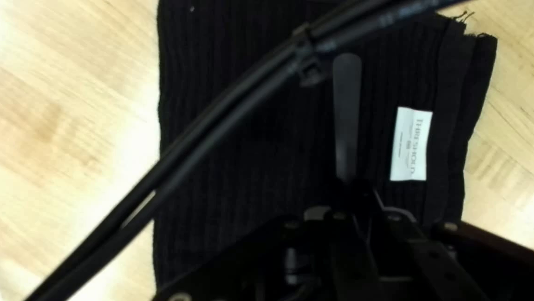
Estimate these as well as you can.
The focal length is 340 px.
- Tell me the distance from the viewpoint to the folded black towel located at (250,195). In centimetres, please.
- Approx. 18.5 centimetres.
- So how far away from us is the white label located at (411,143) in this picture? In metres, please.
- Approx. 0.188 metres.
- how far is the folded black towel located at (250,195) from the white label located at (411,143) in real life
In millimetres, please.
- Approx. 93 millimetres.
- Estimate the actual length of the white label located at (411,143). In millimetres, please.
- Approx. 39 millimetres.
